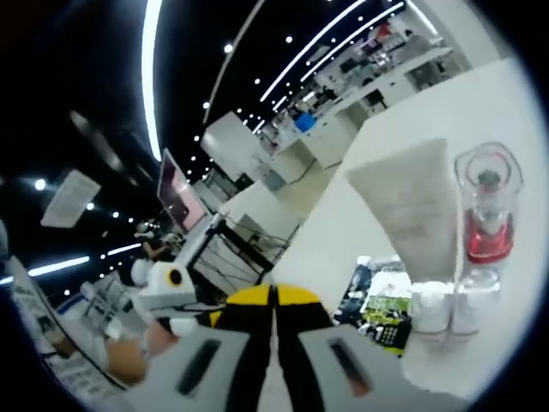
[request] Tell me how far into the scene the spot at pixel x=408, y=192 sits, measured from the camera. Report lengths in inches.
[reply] around 2.7 inches
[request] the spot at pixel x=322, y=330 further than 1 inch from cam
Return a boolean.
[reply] true
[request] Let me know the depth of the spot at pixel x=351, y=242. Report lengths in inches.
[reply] around 12.3 inches
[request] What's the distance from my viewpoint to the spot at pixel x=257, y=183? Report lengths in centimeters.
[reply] around 224.1 centimeters
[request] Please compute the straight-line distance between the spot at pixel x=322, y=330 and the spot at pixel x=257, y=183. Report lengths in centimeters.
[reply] around 221.8 centimeters
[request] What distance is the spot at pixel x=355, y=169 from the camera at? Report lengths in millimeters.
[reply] around 85 millimeters
